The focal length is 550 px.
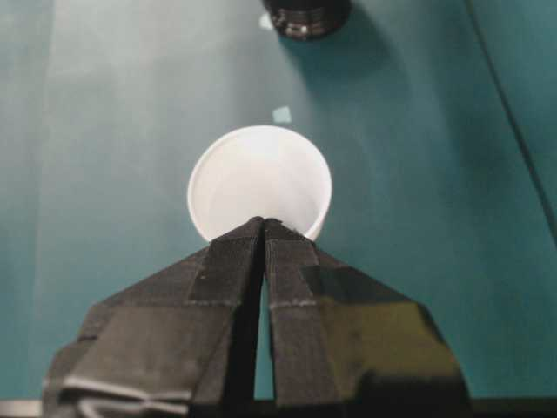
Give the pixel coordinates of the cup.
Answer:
[259, 179]

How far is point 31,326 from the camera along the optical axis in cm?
35.6

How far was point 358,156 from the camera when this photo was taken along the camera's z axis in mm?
372

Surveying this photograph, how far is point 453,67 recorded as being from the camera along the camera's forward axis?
0.390 metres

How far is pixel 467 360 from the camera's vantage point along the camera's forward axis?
1.012ft

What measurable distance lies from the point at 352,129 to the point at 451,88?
0.076 meters

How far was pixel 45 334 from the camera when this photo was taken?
0.352m

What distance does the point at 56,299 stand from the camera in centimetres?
36.1

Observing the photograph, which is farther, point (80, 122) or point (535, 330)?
point (80, 122)

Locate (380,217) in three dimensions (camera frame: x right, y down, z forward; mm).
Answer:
(59, -11, 352)

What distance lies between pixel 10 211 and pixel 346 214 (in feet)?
0.804

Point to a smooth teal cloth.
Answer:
(112, 131)

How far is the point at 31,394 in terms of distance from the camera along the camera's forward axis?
337mm

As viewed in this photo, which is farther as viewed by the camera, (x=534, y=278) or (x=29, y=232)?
(x=29, y=232)

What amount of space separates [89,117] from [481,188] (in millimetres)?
295

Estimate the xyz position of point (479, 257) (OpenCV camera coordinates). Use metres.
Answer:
(0.116, 0.014, 0.332)

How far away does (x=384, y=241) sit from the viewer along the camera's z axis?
345 mm

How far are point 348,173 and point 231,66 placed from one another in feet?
0.438

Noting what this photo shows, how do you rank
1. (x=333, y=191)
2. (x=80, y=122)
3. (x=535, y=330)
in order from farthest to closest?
(x=80, y=122) > (x=333, y=191) > (x=535, y=330)
